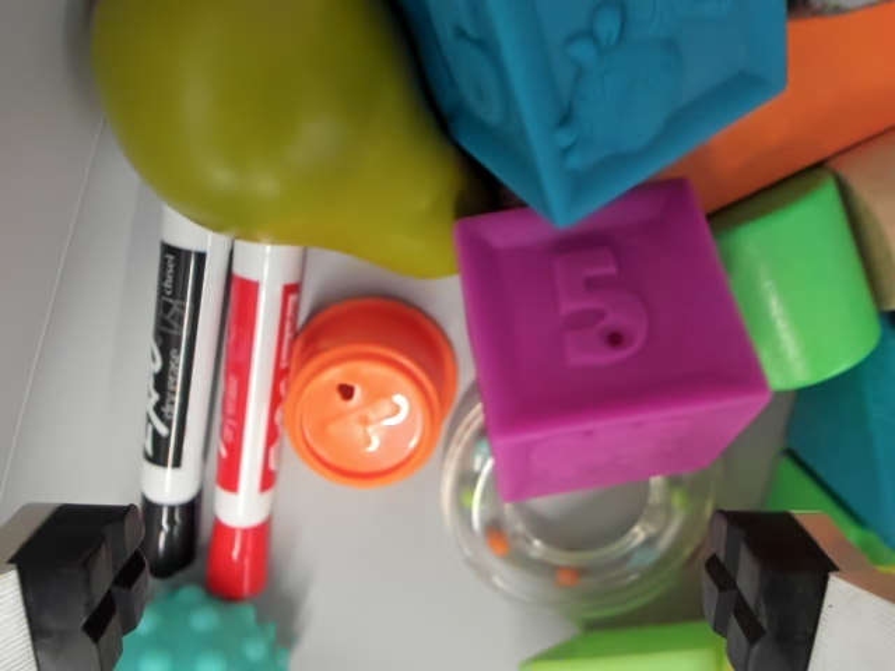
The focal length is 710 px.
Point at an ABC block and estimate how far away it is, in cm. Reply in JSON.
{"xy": [617, 362], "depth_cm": 14.1}
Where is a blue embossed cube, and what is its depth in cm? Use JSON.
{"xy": [576, 97], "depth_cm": 11.8}
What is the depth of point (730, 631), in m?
0.115
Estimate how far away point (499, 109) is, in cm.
12.8
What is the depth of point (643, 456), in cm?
15.5
